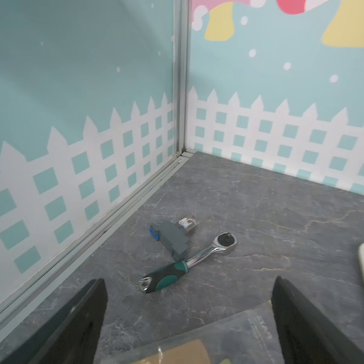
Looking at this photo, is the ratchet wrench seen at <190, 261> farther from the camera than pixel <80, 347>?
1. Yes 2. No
1. Yes
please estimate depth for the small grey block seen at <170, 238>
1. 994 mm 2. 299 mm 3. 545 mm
2. 299 mm
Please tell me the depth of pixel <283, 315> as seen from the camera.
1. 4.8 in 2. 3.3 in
2. 3.3 in
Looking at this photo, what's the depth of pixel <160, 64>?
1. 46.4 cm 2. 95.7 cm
1. 46.4 cm
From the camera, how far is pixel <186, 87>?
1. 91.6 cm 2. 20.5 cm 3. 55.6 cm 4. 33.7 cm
3. 55.6 cm
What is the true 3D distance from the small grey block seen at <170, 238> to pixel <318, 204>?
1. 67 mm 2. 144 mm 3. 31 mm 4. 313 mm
4. 313 mm
